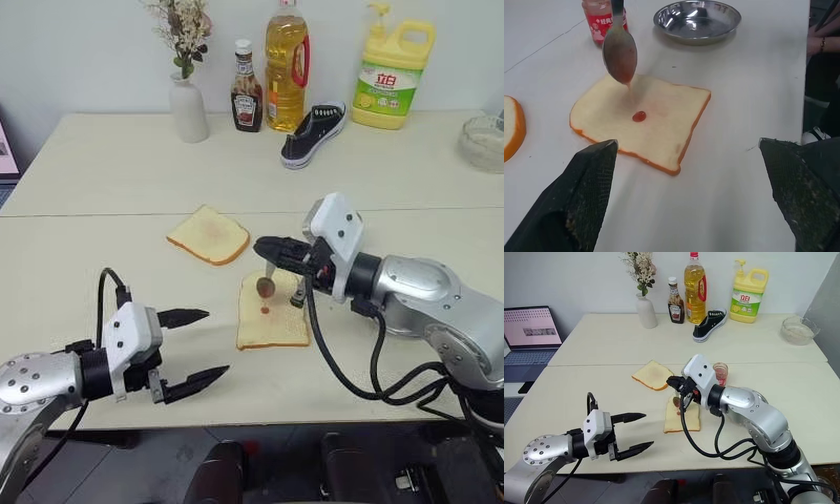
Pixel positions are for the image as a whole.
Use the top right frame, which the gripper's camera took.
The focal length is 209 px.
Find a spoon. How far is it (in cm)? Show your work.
Location: (620, 50)
Endpoints: (603, 41), (634, 41)
Size in the image = 634 - 603 = 31 px
Actual size ≈ 2.7 cm
Depth = focal length * actual size / size in the image = 209 * 2.7 / 31 = 18.2 cm
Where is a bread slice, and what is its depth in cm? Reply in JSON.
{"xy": [643, 121], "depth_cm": 22.7}
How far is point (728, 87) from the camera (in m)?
0.264
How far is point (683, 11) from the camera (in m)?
0.376
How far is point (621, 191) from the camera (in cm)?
18.1
